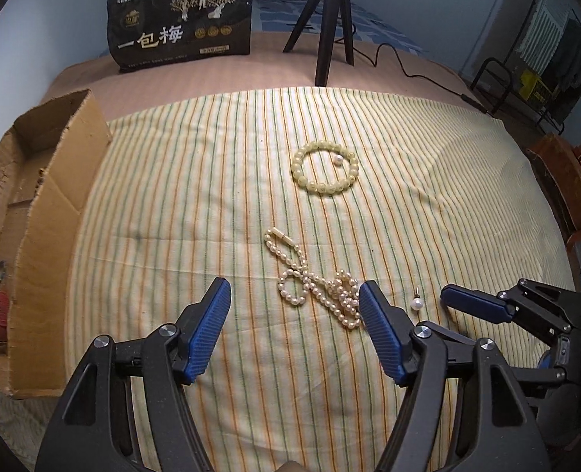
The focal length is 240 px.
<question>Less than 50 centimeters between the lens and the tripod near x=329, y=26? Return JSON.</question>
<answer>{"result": true}</answer>
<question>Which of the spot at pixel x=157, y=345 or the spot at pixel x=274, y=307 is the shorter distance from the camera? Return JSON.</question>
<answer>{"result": "spot at pixel x=157, y=345"}</answer>
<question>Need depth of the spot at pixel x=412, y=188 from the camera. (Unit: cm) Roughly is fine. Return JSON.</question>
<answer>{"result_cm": 19}</answer>
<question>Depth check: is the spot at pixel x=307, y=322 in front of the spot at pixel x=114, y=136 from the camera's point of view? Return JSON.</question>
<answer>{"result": true}</answer>
